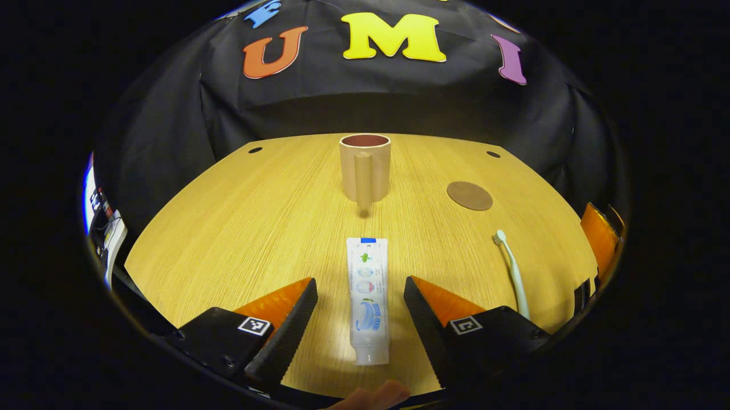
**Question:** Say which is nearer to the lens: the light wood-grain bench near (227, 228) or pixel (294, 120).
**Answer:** light wood-grain bench near (227, 228)

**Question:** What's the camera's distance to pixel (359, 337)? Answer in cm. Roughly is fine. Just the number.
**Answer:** 12

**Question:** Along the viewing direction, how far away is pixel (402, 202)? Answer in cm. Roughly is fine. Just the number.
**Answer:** 27

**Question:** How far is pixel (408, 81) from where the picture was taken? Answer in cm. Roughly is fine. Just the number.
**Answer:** 41

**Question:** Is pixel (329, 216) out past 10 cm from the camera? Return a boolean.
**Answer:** true

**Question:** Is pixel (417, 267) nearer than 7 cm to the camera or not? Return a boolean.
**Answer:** false

